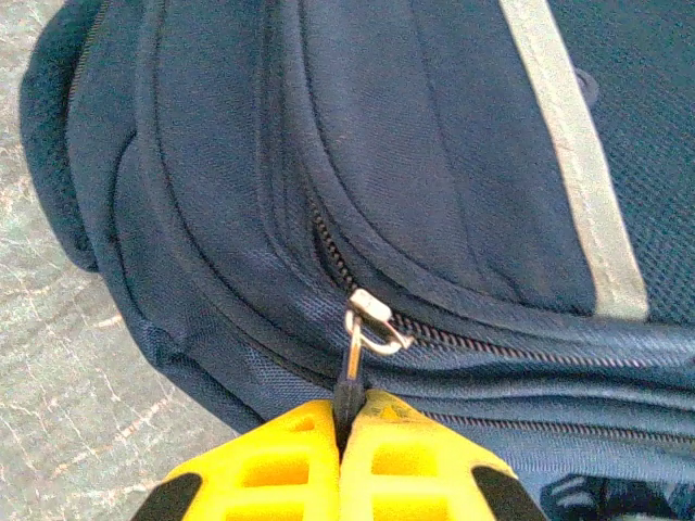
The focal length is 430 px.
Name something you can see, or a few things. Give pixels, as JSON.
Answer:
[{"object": "metal slider", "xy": [369, 309]}]

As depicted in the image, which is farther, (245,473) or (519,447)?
(519,447)

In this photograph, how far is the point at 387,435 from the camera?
0.237 feet

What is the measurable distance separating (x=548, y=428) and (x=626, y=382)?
23 mm

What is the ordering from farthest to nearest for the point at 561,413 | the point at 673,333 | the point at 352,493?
the point at 561,413 → the point at 673,333 → the point at 352,493

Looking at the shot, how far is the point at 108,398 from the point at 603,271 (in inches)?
8.31

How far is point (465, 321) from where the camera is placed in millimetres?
96

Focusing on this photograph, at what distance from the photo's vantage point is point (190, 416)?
0.671ft

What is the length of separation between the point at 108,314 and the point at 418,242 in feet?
0.583

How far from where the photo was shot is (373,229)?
0.099 m

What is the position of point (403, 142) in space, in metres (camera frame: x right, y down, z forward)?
(0.015, -0.029, 0.103)

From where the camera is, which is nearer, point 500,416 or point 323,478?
point 323,478

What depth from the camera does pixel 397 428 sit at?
0.245ft

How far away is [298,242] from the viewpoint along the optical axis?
0.361 ft

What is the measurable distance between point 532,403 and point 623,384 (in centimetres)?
2.1

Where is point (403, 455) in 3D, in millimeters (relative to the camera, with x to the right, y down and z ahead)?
(10, 33, 72)

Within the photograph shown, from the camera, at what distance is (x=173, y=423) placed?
203 mm

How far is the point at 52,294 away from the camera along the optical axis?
8.27 inches
